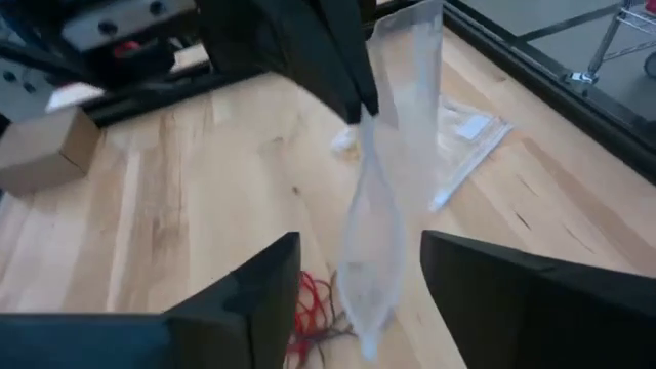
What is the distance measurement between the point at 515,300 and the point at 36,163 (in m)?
0.563

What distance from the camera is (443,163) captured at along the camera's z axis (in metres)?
0.367

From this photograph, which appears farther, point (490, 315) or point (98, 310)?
point (98, 310)

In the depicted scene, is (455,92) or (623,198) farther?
(455,92)

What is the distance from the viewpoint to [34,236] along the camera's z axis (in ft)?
1.339

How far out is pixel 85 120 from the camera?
0.501 metres

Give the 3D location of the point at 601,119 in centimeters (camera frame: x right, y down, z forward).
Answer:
(28.8, -7.1, 34.8)

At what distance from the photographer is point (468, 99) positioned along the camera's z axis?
427 mm

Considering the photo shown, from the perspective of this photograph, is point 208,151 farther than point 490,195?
Yes

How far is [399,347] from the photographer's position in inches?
10.21

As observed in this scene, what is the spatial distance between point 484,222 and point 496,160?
84mm

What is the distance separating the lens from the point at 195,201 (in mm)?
398

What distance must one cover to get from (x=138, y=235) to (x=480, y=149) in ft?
1.315

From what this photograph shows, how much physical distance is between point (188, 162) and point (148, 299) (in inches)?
7.43

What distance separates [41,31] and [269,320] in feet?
0.434

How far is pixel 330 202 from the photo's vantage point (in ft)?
1.186

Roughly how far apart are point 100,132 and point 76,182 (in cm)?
10.9

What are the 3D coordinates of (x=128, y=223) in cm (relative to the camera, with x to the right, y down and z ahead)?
(-24.1, 4.5, 39.4)

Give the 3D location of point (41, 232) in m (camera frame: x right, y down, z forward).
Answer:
(-0.360, 0.057, 0.410)

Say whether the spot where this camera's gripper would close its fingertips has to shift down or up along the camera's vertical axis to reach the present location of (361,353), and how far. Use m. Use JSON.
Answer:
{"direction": "down", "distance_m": 0.113}

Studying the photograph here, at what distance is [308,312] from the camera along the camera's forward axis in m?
0.288

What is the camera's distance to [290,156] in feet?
1.373

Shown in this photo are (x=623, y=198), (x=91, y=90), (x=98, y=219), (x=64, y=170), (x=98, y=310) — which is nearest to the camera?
(x=623, y=198)

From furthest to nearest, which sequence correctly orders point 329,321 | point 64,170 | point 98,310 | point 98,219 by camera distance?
1. point 64,170
2. point 98,219
3. point 98,310
4. point 329,321

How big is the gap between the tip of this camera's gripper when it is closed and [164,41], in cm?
12.6

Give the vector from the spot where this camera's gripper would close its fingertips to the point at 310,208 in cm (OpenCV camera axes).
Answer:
(-3.2, 0.5, 25.2)

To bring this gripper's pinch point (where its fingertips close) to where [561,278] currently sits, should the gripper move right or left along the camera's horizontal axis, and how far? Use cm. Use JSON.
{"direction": "right", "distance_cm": 3.0}
